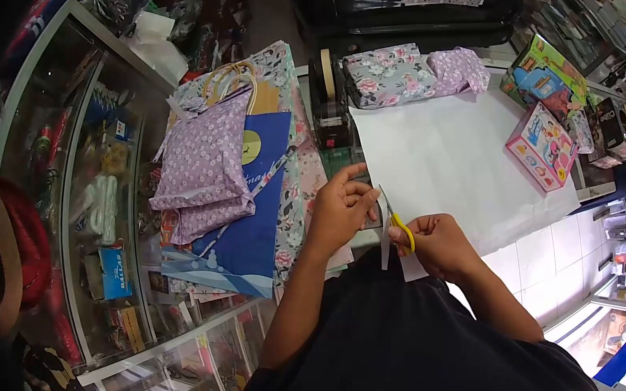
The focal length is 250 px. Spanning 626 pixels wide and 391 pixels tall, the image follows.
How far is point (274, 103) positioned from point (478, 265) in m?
0.442

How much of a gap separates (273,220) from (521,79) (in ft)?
1.839

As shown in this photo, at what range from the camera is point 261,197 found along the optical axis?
0.415m

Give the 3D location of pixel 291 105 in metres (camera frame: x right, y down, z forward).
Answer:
(-0.044, -0.169, 0.441)

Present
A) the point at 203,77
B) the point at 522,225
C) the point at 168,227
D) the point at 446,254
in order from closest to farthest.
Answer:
the point at 446,254, the point at 522,225, the point at 168,227, the point at 203,77

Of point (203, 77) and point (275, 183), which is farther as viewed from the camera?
point (203, 77)

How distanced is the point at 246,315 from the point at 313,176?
926mm

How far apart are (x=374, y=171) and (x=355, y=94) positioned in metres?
0.151

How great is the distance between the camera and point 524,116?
1.187 ft

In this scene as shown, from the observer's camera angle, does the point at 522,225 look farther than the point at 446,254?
Yes

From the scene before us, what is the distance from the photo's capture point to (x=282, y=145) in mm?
431

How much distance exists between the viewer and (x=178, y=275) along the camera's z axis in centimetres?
42.2

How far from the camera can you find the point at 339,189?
0.349m

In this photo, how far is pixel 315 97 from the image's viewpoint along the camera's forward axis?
38.7 cm

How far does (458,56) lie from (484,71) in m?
0.061

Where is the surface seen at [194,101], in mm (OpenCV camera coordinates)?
(-261, -202, 455)

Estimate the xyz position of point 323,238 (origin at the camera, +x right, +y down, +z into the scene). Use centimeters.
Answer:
(1.3, 5.9, 33.5)

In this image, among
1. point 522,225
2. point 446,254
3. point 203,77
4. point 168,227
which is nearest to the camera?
point 446,254

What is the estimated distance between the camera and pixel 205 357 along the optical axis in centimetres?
61.0

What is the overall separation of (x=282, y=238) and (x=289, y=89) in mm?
283

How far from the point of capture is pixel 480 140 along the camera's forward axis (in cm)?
37.6

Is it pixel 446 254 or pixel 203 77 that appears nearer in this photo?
pixel 446 254

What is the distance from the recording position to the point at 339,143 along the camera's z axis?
40.5 centimetres
